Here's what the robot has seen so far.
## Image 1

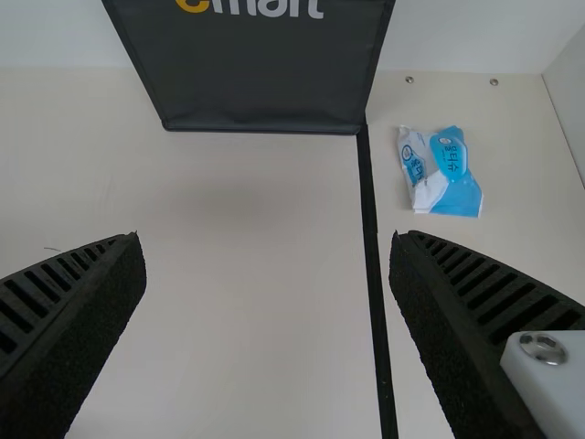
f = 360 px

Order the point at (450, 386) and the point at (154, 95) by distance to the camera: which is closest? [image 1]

The point at (450, 386).

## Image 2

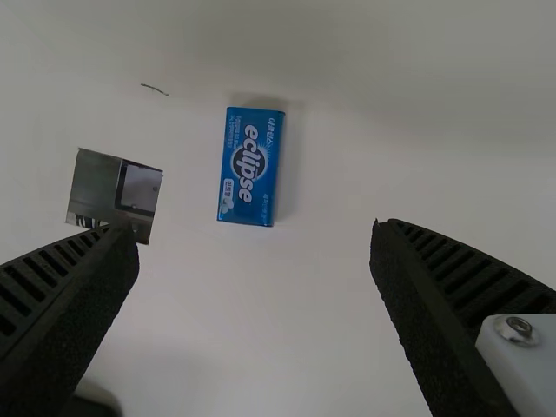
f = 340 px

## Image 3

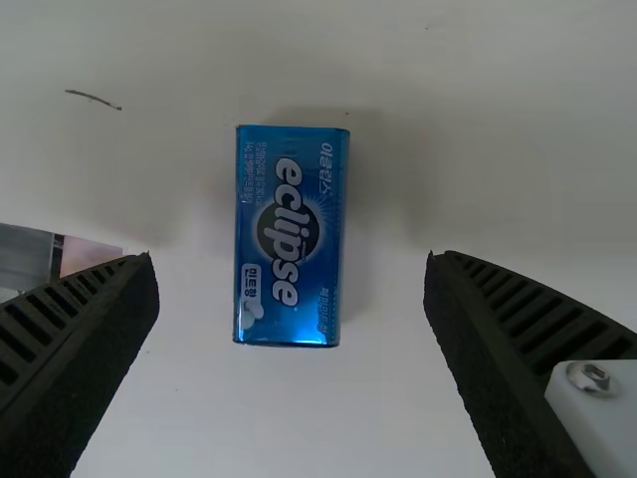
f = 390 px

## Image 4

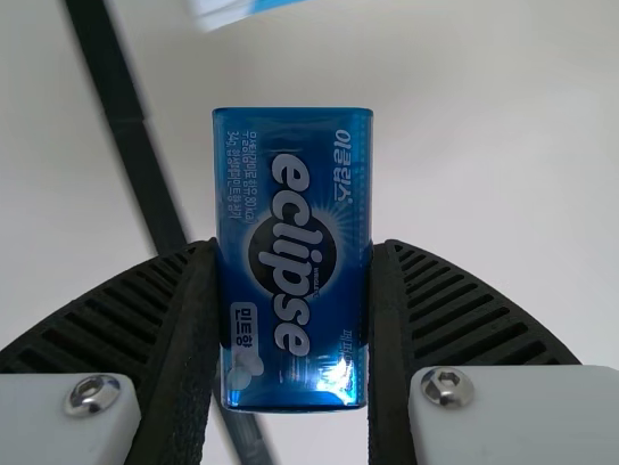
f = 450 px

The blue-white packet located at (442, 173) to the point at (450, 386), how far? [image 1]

Around 409 mm.

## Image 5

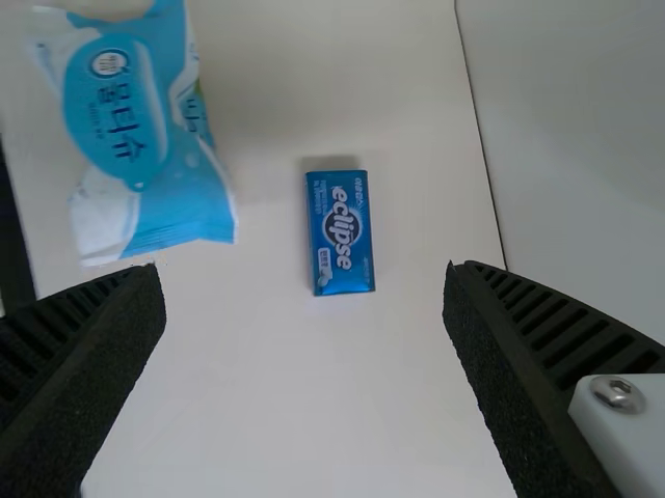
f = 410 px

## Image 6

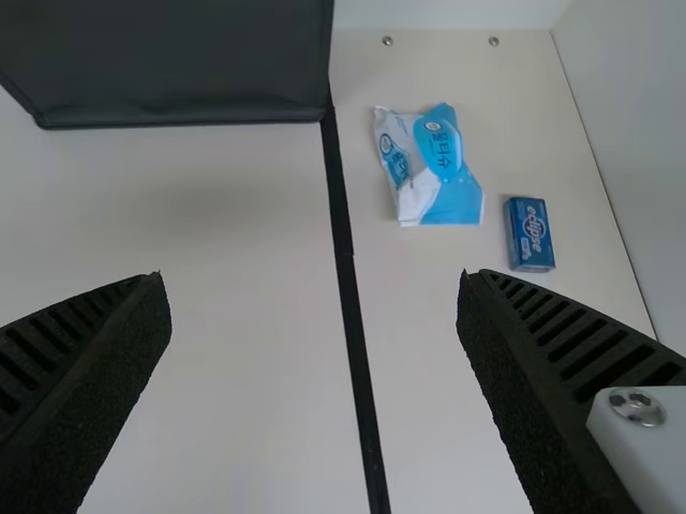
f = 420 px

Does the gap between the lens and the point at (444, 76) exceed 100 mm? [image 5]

Yes

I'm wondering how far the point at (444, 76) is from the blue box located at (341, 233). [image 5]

Roughly 134 mm.

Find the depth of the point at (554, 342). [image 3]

Somewhere near 73 mm.

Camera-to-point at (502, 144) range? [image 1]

About 537 mm from the camera.

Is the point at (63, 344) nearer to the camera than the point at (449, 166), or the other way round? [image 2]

The point at (63, 344) is nearer the lens.

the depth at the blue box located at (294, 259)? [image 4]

Close to 103 mm.

